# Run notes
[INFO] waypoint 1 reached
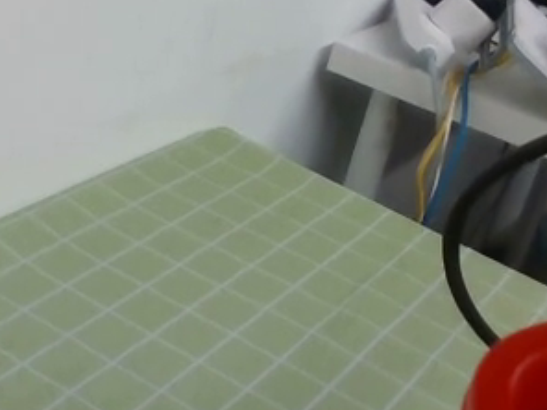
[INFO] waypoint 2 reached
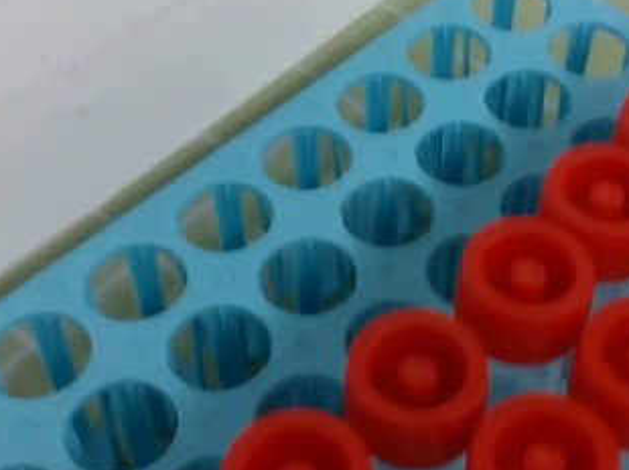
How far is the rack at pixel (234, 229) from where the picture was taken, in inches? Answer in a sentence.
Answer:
The distance from the camera to the rack at pixel (234, 229) is 14.4 inches.
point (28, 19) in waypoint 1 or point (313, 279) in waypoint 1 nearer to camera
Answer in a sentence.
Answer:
The nearer to the camera, of point (28, 19) in waypoint 1 and point (313, 279) in waypoint 1, is point (28, 19) in waypoint 1.
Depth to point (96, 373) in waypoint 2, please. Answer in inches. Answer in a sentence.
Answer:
The z-distance from the camera to point (96, 373) in waypoint 2 is 12.4 inches.
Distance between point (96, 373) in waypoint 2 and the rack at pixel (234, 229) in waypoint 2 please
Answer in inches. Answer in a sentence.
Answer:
A straight line from point (96, 373) in waypoint 2 to the rack at pixel (234, 229) in waypoint 2 would be 2.7 inches long.
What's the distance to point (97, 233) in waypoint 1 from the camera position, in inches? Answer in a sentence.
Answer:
Looking through the camera, point (97, 233) in waypoint 1 is about 34.7 inches away.
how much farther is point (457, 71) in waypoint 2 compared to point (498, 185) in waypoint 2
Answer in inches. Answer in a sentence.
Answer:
The extra depth of point (457, 71) in waypoint 2 over point (498, 185) in waypoint 2 is 2.3 inches.
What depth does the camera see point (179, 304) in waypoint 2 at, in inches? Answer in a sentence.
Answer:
The distance between the lens and point (179, 304) in waypoint 2 is 12.9 inches.
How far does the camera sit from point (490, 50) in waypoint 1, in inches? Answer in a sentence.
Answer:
Looking through the camera, point (490, 50) in waypoint 1 is about 50.2 inches away.
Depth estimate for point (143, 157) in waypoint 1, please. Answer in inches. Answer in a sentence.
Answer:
The distance between the lens and point (143, 157) in waypoint 1 is 39.9 inches.
